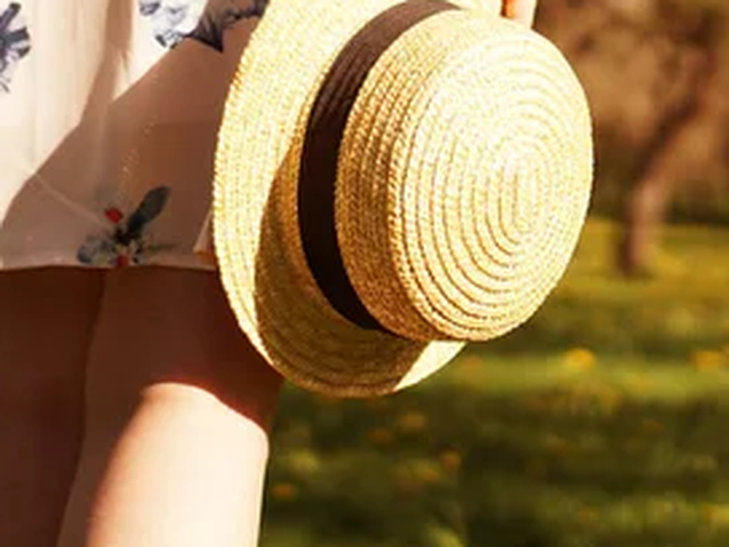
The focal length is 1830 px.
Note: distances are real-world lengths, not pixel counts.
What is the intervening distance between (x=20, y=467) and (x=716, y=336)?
871 centimetres

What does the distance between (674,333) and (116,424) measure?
882cm

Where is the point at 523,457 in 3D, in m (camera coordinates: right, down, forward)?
(0.48, 0.55, 5.53)

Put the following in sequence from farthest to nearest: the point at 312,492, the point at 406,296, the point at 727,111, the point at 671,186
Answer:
the point at 671,186 → the point at 727,111 → the point at 312,492 → the point at 406,296

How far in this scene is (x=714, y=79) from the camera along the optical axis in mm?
20919

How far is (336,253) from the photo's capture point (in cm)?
180

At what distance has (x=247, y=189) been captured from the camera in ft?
5.72

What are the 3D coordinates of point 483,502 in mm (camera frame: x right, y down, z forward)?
(307, 590, 4729)

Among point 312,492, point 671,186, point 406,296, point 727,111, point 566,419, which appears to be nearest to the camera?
point 406,296

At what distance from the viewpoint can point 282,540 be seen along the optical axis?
4414 millimetres

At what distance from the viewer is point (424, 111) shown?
173 cm

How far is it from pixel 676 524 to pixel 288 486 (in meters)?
1.08

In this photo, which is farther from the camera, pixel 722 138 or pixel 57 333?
pixel 722 138

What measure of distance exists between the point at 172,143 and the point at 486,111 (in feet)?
1.03

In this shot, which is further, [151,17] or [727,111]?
[727,111]

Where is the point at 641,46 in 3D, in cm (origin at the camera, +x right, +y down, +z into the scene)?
(329, -269, 2149)

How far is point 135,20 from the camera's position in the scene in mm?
1810

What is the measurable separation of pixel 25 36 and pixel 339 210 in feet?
1.22

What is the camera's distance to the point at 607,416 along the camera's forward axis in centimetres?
634

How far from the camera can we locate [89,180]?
1.84 metres

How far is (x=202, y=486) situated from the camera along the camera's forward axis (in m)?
1.77

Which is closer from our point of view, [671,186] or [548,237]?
[548,237]

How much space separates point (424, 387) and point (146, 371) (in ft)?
17.6
